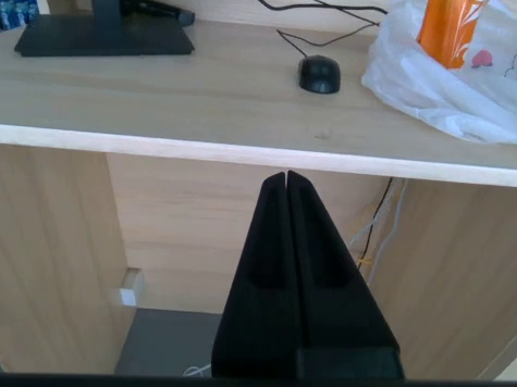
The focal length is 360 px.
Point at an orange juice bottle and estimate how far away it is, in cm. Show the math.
Pixel: (451, 26)
Edge pixels: (426, 14), (472, 33)
Size in the image = sqrt((472 - 426)^2 + (33 - 14)^2) = 50 px
Real size: about 5.3 cm
Depth = focal length * real size / size in the image = 360 * 5.3 / 50 = 38.2 cm
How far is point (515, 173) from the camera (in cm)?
31.7
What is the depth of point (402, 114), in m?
0.393
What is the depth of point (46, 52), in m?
0.458
